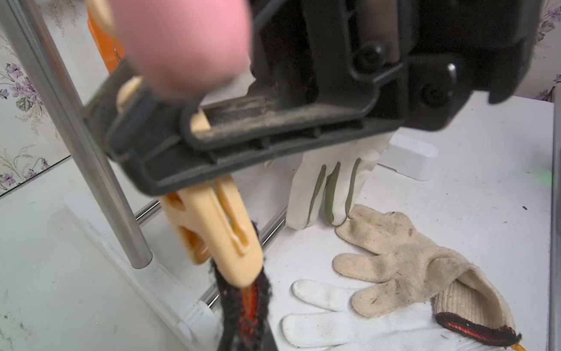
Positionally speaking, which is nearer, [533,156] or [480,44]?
[480,44]

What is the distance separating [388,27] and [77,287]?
41.1 cm

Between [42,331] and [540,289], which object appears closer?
[42,331]

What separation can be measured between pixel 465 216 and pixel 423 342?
0.19 metres

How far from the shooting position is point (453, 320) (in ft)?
0.98

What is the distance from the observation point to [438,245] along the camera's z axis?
0.38 m

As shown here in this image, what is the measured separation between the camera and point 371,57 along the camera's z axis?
0.269ft

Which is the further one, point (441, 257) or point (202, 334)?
point (441, 257)

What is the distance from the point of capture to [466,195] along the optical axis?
0.44 metres

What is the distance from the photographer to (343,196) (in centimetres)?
38.8

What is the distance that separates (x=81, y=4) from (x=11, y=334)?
527mm

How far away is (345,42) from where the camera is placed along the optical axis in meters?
0.08

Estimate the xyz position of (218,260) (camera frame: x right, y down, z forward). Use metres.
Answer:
(-0.016, 0.021, 0.075)

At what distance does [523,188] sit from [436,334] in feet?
0.93

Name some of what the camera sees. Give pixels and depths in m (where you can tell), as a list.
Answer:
- white glove (377, 343): 0.293 m
- dirty-cream glove (404, 259): 0.349 m
- peach clip (220, 235)

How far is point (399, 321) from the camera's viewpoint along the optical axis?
308 millimetres

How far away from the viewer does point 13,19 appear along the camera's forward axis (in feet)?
0.47

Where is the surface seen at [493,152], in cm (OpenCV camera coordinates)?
(34.3, -3.6, 51.6)
